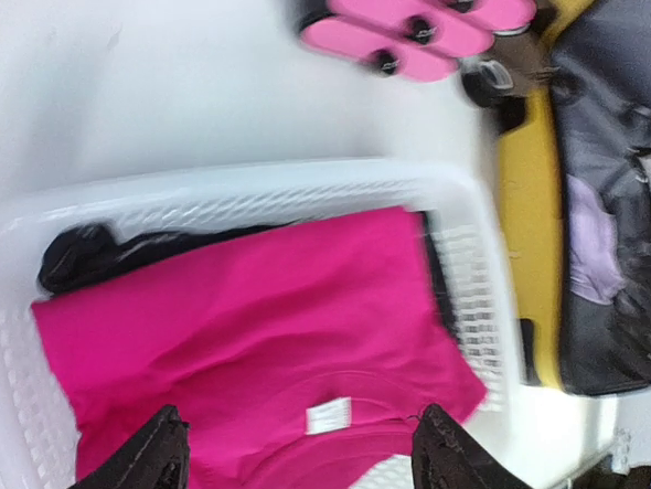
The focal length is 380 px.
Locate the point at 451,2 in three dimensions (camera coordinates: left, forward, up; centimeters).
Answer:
(-11.0, 26.1, 20.2)

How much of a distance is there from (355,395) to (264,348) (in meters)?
0.070

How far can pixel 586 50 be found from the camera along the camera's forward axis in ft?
1.304

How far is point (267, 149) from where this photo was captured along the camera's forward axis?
1.044 feet

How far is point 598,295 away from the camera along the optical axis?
499 millimetres

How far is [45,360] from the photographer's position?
163mm

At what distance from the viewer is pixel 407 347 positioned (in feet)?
0.881

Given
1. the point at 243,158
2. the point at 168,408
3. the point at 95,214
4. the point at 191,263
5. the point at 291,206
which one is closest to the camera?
the point at 168,408

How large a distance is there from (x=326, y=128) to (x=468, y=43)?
17.7cm

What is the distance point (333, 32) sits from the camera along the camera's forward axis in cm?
32.1

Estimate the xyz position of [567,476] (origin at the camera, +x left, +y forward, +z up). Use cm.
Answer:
(-42.6, 47.9, -40.4)

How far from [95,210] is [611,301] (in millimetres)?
720

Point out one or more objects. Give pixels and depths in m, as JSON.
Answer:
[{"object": "black garment", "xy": [83, 256], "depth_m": 0.163}]

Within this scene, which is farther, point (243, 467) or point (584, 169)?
point (584, 169)

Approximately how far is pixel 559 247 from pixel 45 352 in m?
0.428

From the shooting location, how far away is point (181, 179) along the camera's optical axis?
179 millimetres

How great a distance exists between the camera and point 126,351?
0.588 ft

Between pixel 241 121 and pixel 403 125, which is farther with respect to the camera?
pixel 403 125
